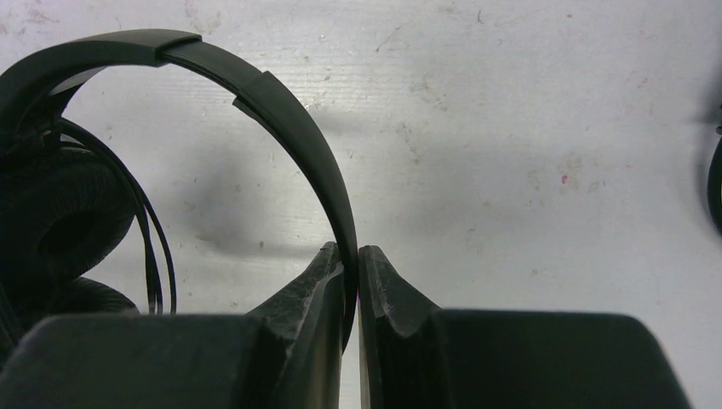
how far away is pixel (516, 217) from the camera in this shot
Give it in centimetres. About 25.1 cm
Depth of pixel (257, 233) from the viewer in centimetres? About 26.2 cm
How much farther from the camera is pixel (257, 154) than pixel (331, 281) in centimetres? About 15.2 cm
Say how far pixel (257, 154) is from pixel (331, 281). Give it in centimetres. About 17.2 cm
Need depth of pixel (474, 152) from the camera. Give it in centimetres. About 24.4 cm
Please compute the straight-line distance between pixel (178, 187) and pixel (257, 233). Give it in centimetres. About 6.4 cm
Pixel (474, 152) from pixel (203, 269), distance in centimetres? About 20.8 cm
